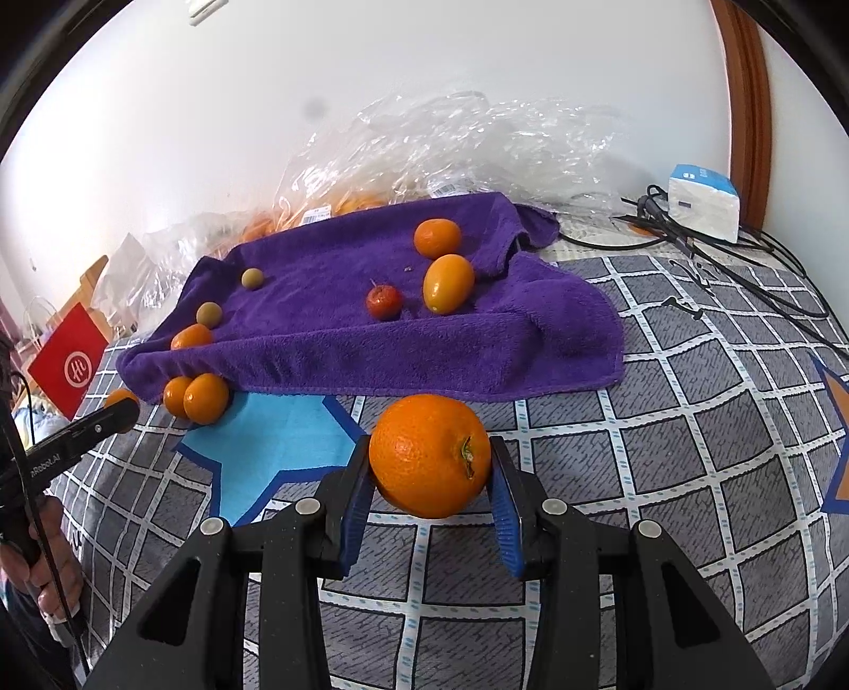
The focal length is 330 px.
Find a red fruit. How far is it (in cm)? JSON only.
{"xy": [384, 300], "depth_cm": 20.4}
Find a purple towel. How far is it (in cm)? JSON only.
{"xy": [535, 329], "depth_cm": 14.2}
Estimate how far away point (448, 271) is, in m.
0.195
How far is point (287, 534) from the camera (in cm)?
6.5
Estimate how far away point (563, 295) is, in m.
0.143
